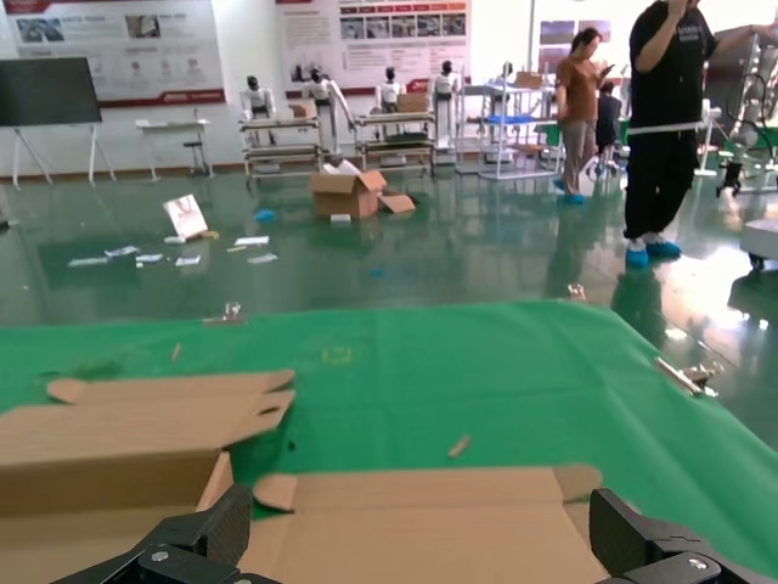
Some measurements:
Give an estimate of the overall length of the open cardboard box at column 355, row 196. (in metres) 0.589 m.
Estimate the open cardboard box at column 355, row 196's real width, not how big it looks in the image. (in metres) 0.354 m.
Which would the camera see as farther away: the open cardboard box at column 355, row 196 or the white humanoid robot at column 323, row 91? The white humanoid robot.
